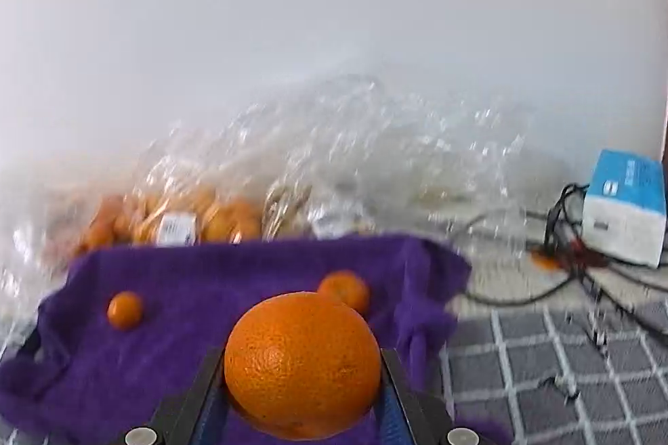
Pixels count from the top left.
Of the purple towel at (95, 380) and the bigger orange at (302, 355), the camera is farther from the purple towel.
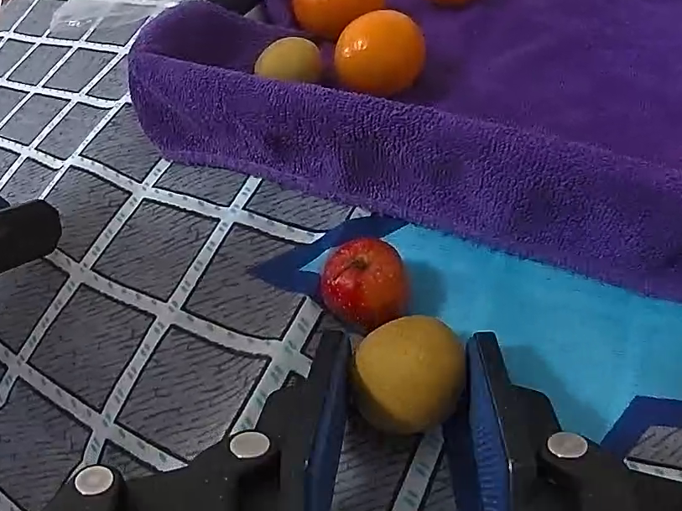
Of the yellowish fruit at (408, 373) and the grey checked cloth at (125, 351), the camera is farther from the grey checked cloth.
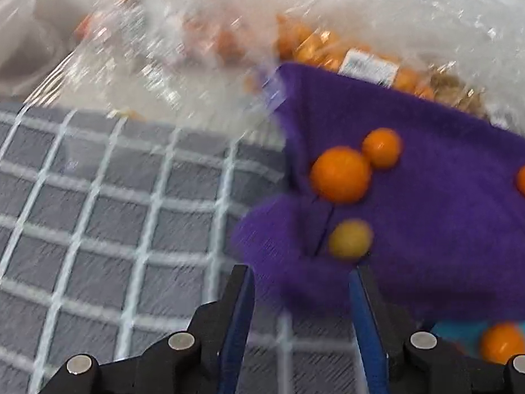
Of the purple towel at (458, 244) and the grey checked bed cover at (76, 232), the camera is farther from the purple towel.
